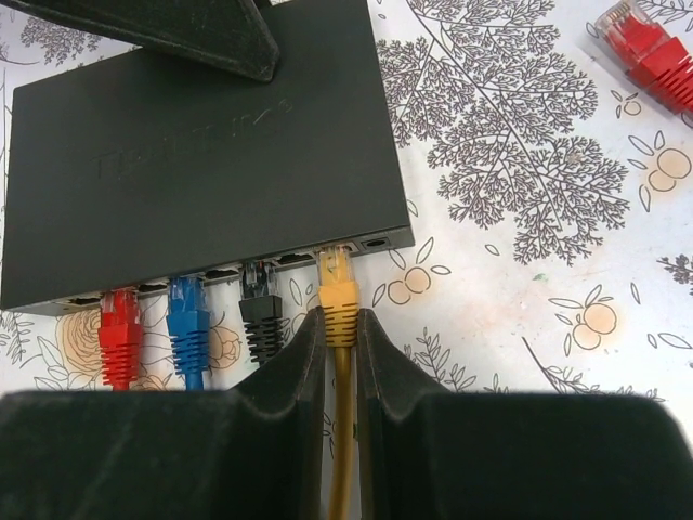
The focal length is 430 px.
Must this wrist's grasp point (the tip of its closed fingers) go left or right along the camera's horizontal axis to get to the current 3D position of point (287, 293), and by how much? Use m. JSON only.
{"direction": "left", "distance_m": 0.021}

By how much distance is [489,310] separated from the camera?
0.482ft

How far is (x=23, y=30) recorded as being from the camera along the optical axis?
23.0 centimetres

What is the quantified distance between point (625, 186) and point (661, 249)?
0.95 inches

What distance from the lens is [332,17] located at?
0.156 metres

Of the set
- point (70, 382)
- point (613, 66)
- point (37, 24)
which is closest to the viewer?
point (613, 66)

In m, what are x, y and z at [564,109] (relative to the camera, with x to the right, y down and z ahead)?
(0.081, -0.057, 0.156)

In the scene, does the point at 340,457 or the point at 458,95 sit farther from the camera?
the point at 458,95

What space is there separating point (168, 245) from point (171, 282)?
0.014 metres

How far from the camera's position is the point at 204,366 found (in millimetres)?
155

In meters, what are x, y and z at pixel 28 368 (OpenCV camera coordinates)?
(-0.138, 0.045, 0.183)

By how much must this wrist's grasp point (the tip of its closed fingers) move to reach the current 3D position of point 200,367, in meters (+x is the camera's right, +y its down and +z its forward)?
(-0.052, 0.018, 0.005)

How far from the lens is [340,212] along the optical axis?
0.140m

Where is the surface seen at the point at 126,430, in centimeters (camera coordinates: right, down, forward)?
(-1.7, 1.3, 3.3)

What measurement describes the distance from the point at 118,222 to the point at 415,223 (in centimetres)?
11.0

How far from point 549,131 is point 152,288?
0.529 feet

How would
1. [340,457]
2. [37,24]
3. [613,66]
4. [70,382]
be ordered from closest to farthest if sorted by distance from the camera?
[340,457], [613,66], [70,382], [37,24]

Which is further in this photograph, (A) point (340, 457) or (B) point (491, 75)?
(B) point (491, 75)

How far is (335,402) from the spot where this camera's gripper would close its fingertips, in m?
0.029

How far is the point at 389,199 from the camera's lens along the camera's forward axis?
137 mm

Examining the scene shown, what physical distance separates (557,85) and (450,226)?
6.8 cm

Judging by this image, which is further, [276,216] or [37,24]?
[37,24]

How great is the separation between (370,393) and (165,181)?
119 mm

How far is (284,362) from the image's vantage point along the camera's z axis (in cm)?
9.5

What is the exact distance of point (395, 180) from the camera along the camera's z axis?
0.453ft

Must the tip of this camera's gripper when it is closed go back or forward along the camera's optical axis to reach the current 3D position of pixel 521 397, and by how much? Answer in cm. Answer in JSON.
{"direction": "back", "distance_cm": 11.5}

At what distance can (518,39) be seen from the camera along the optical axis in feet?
0.546
